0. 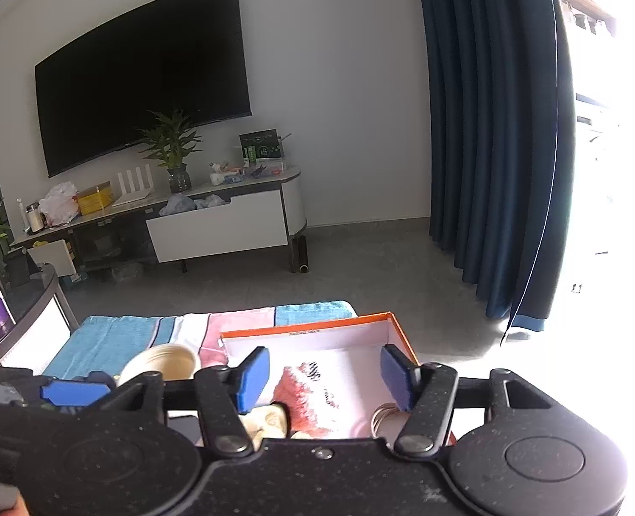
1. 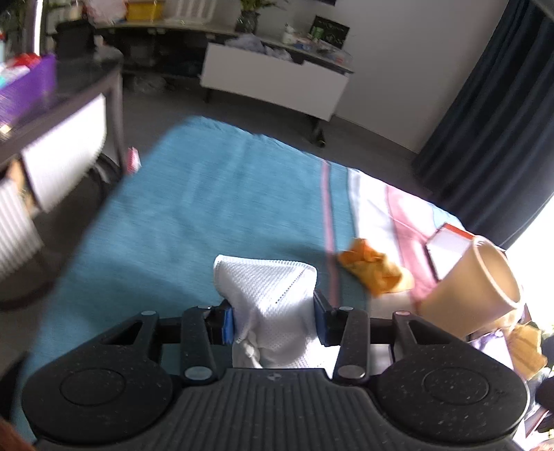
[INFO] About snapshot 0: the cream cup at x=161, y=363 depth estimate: 289 mm
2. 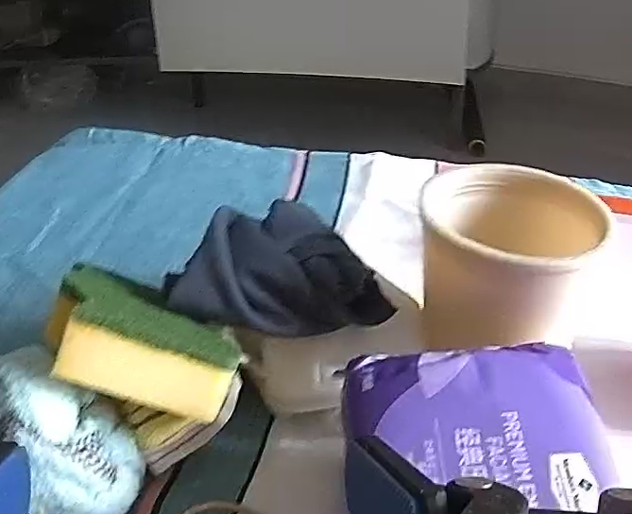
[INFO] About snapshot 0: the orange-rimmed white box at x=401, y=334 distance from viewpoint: 357 mm
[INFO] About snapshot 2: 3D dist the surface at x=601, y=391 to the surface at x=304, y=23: 1032 mm
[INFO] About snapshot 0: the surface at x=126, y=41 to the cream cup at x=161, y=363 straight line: 1725 mm
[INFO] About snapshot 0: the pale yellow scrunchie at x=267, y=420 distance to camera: 249 mm
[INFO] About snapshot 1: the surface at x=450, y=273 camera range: 218 mm
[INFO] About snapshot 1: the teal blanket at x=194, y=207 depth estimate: 257 mm
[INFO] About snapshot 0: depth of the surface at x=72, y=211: 1329 mm
